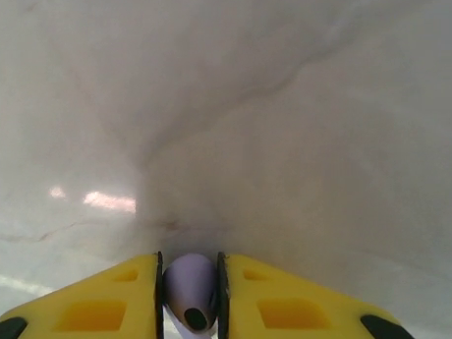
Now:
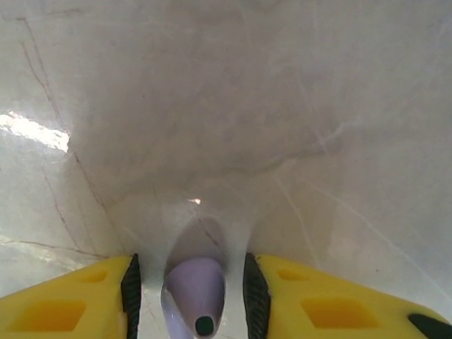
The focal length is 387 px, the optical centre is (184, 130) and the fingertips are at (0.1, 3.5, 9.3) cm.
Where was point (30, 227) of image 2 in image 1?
[85, 206]
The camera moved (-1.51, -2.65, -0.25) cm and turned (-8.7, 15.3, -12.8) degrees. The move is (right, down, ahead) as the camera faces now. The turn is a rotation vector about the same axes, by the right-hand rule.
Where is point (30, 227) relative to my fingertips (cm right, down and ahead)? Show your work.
Same point in image 1: (85, 206)
Lens distortion: small
Corrected for the turn = (85, 206) rotated by (8.7, -15.3, 12.8) degrees = (-43, 113)
Parallax in y = 113 − 227 = -114 px
Pixels from centre = 113 − 130 = -17 px
Depth = (focal length × move down − pixels from centre × move ahead) ÷ parallax = (387 × (-2.65) − (-17) × (-0.25)) ÷ (-114) = (-1025.55 − 4.25) ÷ (-114) = -1029.8 ÷ (-114) = 9.0 cm
Right of the camera = (x − centre x) × depth ÷ focal length = (30 − 184) × 9.0 ÷ 387 = -3.6 cm
Down from the camera = (y − centre y) × depth ÷ focal length = (227 − 130) × 9.0 ÷ 387 = 2.3 cm
Offset = (right, down, depth) − fingertips = (-3.6, 2.3, 9.0) − (0.1, 3.5, 9.3) = (-3.7, -1.2, -0.3) cm
Between the fingers? maybe
